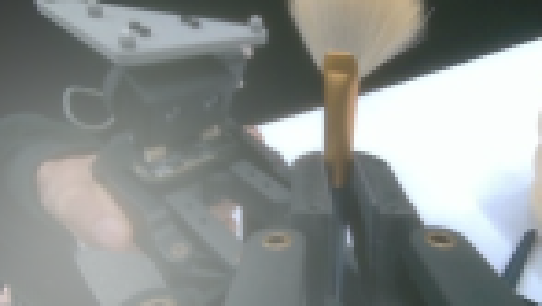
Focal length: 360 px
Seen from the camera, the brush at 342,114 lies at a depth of 8.3 cm.
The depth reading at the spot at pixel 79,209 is 16.5 cm.
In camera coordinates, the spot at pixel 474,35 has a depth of 98.1 cm.
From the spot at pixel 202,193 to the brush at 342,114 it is 10.8 cm.
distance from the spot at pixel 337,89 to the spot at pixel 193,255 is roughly 8.2 cm
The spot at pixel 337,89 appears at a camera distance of 8.2 cm.
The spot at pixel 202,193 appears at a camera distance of 17.5 cm.
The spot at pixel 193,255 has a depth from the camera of 13.1 cm.
